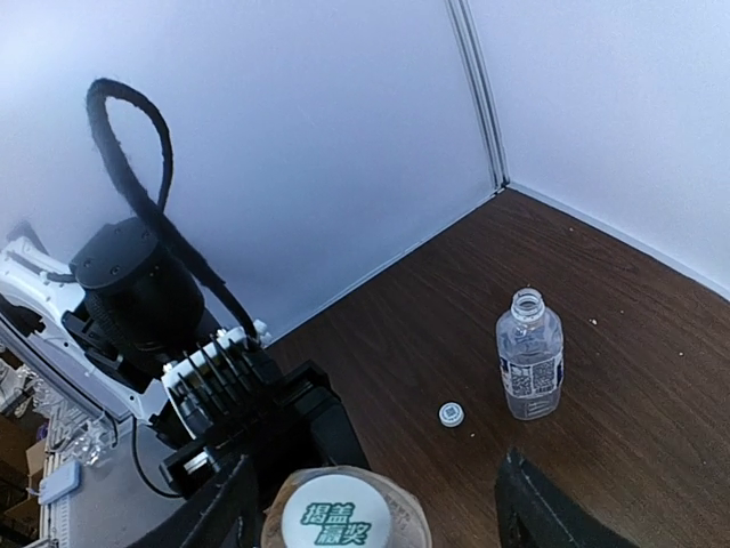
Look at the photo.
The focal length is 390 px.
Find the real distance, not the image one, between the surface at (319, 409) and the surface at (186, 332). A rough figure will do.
The surface at (186, 332) lies at a distance from the surface at (319, 409) of about 9 cm.
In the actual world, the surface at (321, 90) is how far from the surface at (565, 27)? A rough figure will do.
The distance of the surface at (321, 90) from the surface at (565, 27) is about 41 cm.
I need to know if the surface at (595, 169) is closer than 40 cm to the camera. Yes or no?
No.
